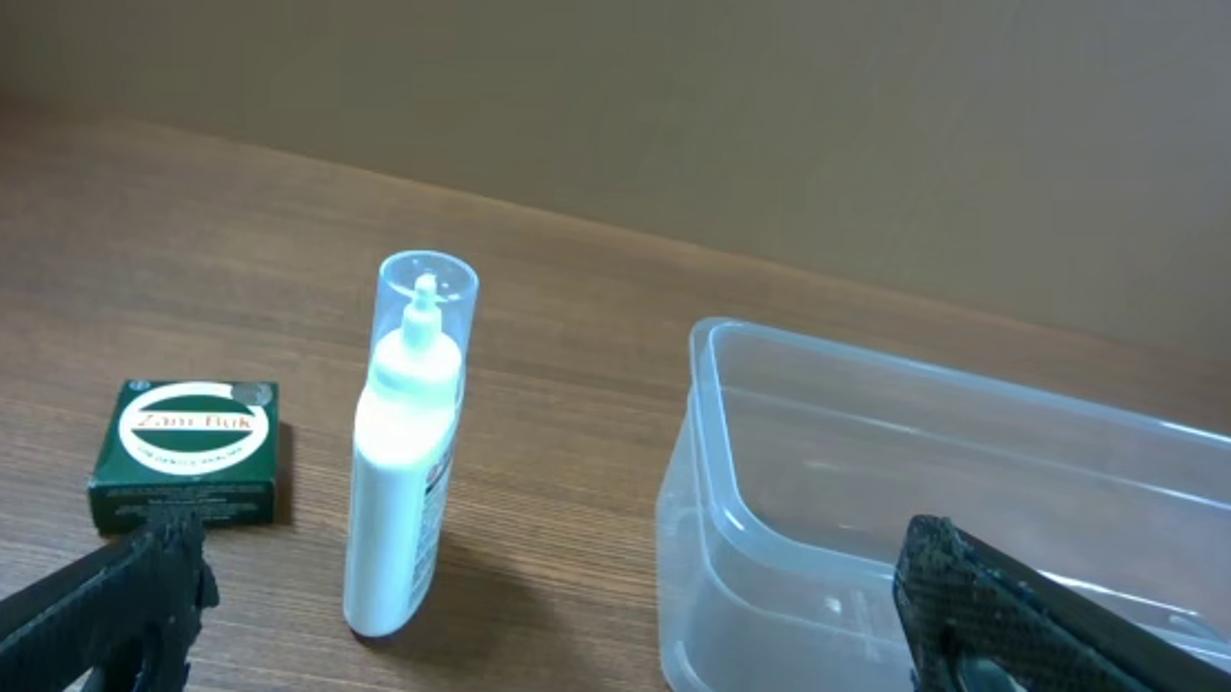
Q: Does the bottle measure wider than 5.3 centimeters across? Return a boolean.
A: false
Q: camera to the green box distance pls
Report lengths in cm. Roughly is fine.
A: roughly 28 centimeters
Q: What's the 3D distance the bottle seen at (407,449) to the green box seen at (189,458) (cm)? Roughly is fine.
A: roughly 12 centimeters
